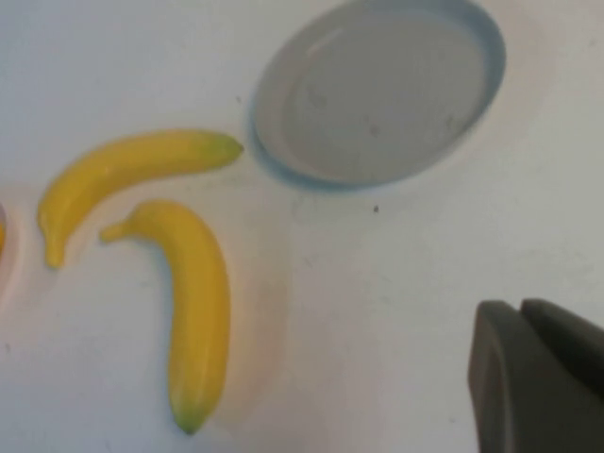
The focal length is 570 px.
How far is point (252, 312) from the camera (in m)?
0.384
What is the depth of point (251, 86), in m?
0.490
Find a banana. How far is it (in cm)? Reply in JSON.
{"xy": [128, 160], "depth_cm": 46.0}
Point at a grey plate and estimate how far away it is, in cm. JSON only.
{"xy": [372, 92], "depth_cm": 45.0}
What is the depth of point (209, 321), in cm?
35.1
